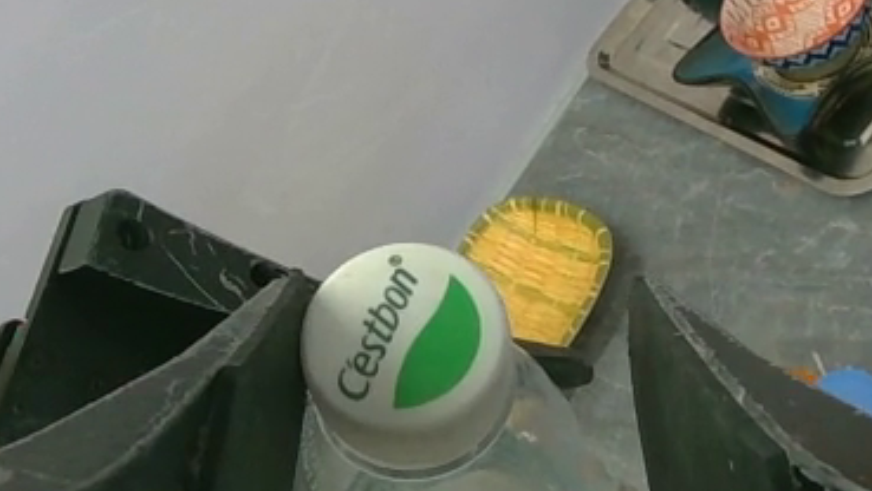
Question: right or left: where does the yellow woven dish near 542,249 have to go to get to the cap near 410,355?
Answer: left

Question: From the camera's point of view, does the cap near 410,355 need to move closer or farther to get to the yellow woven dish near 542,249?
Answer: farther

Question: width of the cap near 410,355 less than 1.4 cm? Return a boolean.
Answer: false

